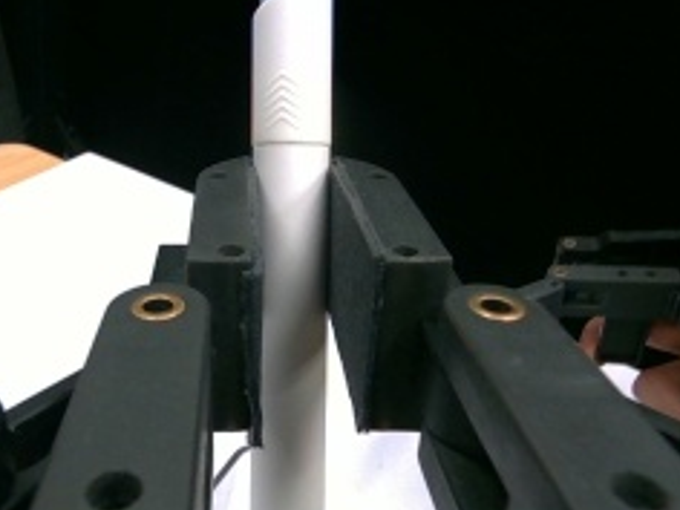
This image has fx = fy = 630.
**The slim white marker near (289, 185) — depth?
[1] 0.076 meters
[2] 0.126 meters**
[2] 0.126 meters

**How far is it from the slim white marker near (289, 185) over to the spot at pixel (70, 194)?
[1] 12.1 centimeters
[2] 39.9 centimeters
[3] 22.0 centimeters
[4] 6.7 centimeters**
[2] 39.9 centimeters

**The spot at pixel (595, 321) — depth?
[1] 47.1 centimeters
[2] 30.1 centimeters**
[2] 30.1 centimeters

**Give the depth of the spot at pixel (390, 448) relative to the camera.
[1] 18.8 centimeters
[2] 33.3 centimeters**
[2] 33.3 centimeters

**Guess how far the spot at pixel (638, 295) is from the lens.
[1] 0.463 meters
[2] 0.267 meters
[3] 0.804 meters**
[2] 0.267 meters

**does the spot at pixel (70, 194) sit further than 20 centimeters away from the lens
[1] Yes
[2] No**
[1] Yes

